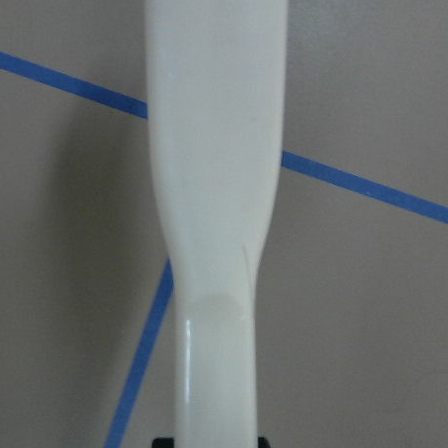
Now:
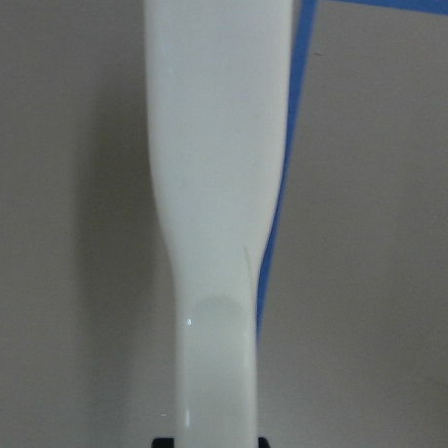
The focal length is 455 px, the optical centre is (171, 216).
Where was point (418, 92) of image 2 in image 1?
[301, 254]
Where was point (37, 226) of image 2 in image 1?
out of view
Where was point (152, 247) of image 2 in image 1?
[5, 352]
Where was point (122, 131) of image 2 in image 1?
[0, 230]
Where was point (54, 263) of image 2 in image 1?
out of view
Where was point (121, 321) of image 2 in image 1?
out of view
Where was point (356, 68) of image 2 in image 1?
hidden
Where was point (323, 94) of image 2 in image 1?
hidden
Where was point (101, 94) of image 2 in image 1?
out of view
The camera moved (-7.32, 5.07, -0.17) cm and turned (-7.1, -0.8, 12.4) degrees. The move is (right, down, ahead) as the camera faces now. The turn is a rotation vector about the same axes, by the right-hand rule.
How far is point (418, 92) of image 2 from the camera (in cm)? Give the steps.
In image 1: (301, 254)
Lens distortion: small
Corrected for the turn = (301, 254) rotated by (7.1, 0.8, -12.4) degrees = (307, 168)
Shift in x = 307 - 418 = -111 px
Pixels from centre = 307 - 171 = 136 px
Depth = (focal length * move right - pixels from centre * move ahead) / shift = (455 * (-7.32) - 136 * (-0.17)) / (-111) = (-3330.6 - (-23.12)) / (-111) = -3307.48 / (-111) = 29.8 cm
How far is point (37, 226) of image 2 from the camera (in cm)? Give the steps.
In image 1: out of view, so can't triangulate
Estimated depth ≈ 30.4 cm
